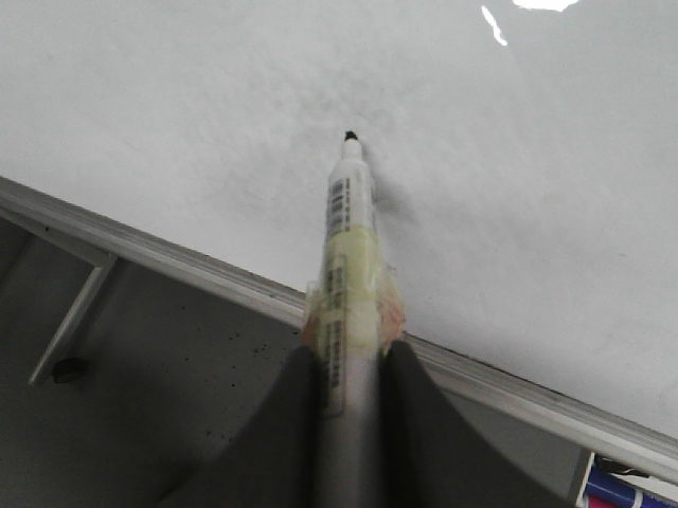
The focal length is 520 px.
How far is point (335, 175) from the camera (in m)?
0.162
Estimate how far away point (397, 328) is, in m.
0.133
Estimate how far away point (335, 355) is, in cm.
11.2
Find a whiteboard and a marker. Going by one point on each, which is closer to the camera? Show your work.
Whiteboard: at (186, 121), depth ≈ 22.6 cm
Marker: at (346, 332), depth ≈ 11.6 cm
Compare the depths: 11.6 < 22.6
Closer to the camera: marker
